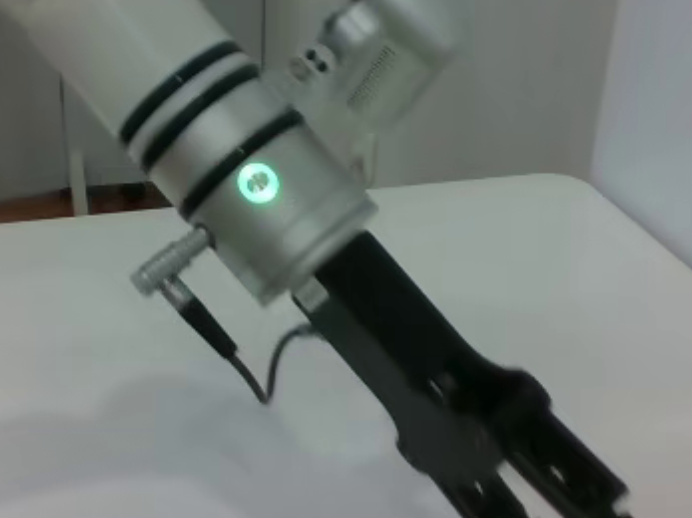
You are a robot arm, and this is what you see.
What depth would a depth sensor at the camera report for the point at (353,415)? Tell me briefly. 64.4 cm from the camera.
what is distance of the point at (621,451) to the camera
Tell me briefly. I'd say 63.8 cm.
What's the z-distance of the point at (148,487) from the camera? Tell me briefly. The depth is 57.9 cm.
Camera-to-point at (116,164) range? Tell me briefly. 219.9 cm.
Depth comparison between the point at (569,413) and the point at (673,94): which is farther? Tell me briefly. That would be the point at (673,94).
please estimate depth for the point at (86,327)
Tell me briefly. It's about 69.5 cm away.
